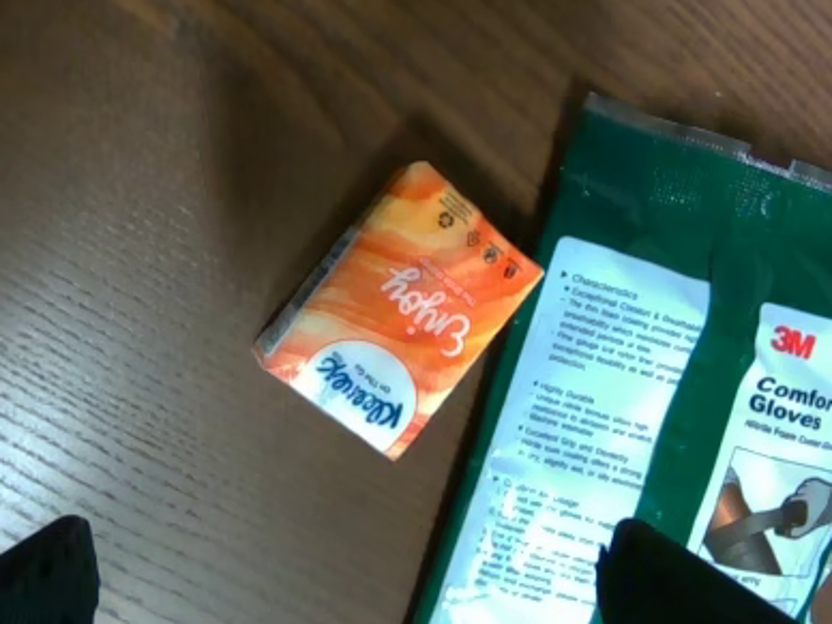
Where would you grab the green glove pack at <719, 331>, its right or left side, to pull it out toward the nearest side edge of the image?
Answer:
Right
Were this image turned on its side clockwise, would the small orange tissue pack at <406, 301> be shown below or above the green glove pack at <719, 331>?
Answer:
Above
